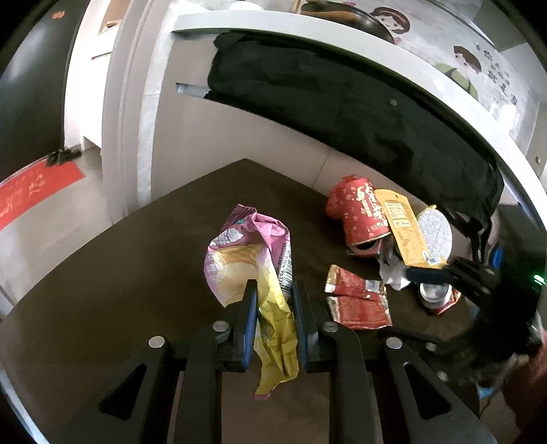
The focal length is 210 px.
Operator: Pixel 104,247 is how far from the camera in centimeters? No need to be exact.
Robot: 17 cm.
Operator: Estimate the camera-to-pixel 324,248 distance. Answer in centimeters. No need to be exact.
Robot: 28 cm.
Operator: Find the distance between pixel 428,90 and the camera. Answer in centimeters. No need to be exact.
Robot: 22 cm.
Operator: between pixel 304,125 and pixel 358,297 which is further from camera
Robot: Pixel 304,125.
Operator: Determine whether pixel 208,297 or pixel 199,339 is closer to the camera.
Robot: Pixel 199,339.
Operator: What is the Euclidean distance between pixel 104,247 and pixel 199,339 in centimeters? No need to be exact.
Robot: 18 cm.
